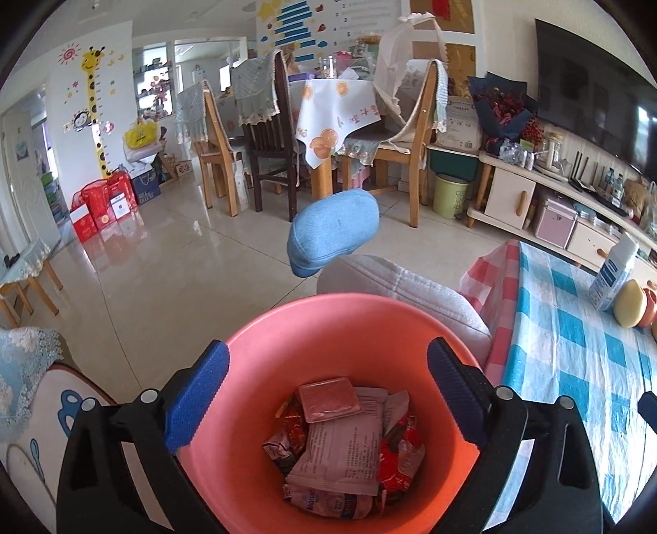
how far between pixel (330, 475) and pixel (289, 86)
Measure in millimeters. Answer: approx. 1291 mm
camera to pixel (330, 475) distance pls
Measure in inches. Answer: approx. 7.4 in
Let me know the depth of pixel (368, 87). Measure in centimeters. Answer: approx. 96.8 cm
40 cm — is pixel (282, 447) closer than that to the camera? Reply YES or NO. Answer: YES
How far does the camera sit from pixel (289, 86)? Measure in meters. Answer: approx. 0.920 m
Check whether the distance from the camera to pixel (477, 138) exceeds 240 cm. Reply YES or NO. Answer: NO
